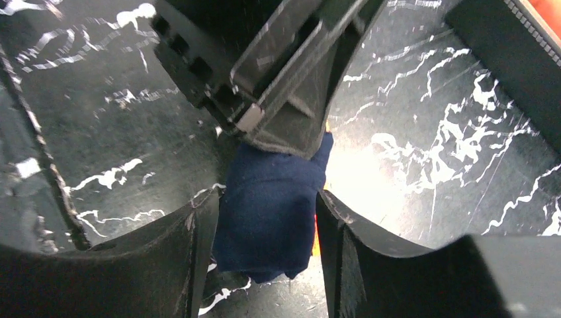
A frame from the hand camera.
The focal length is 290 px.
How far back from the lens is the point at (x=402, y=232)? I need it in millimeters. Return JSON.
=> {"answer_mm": 211}
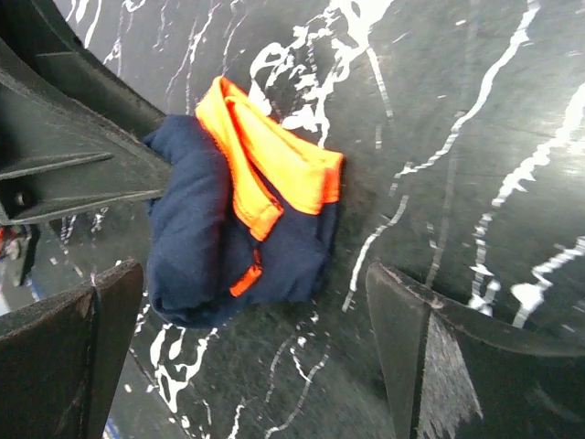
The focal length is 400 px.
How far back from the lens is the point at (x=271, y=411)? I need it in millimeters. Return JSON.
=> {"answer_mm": 192}
